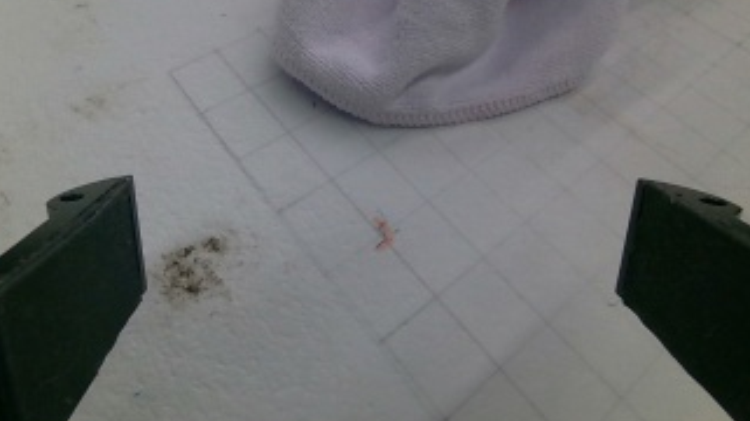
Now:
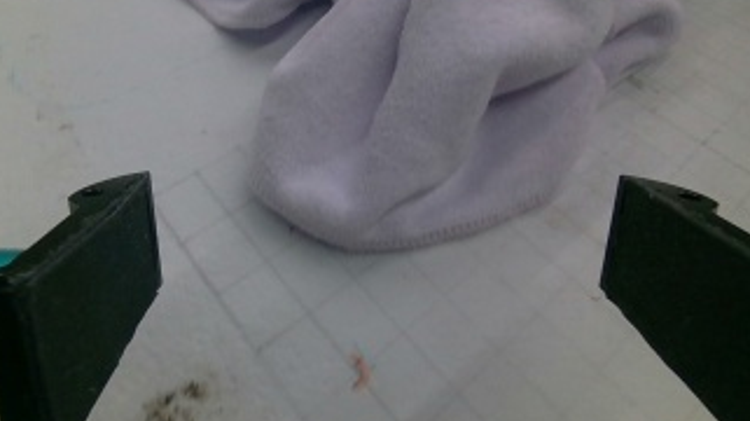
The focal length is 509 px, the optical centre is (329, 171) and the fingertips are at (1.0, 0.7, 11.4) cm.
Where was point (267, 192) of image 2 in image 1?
[291, 60]
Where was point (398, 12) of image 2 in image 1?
out of view
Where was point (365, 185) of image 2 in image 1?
[393, 50]
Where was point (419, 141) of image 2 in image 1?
[452, 2]
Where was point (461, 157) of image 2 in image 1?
[492, 31]
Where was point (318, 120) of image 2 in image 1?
out of view
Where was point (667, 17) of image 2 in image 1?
out of view
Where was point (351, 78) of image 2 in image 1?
out of view
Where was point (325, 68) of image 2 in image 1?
out of view
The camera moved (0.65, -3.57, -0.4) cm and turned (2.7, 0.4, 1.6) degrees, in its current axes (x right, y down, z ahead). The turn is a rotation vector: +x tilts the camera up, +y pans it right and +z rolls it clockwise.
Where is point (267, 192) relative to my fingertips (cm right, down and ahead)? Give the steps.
In image 1: (291, 60)
Lens distortion: small
Without the rotation = (291, 60) rotated by (-2.7, -0.4, -1.6) degrees = (285, 86)
Parallax in y = 86 − 192 = -106 px
Pixels from centre = 86 − 171 = -85 px
Depth = (focal length × move down − pixels from centre × move ahead) / parallax = (509 × (-3.57) − (-85) × (-0.4)) / (-106) = (-1817.13 − 34) / (-106) = -1851.13 / (-106) = 17.5 cm
Right of the camera = (x − centre x) × depth / focal length = (267 − 329) × 17.5 / 509 = -2.1 cm
Down from the camera = (y − centre y) × depth / focal length = (192 − 171) × 17.5 / 509 = 0.7 cm
Offset = (right, down, depth) − fingertips = (-2.1, 0.7, 17.5) − (1.0, 0.7, 11.4) = (-3.1, 0.0, 6.1) cm
If I closed now, would that point be between the fingertips? no
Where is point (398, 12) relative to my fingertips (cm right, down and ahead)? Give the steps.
In image 1: out of view, so can't triangulate
Depth ≈ 17.8 cm
Right of the camera = (x − centre x) × depth / focal length = (398 − 329) × 17.8 / 509 = 2.4 cm
Down from the camera = (y − centre y) × depth / focal length = (12 − 171) × 17.8 / 509 = -5.6 cm
Offset = (right, down, depth) − fingertips = (2.4, -5.6, 17.8) − (1.0, 0.7, 11.4) = (1.4, -6.3, 6.4) cm
If I closed now, would that point be between the fingertips? no
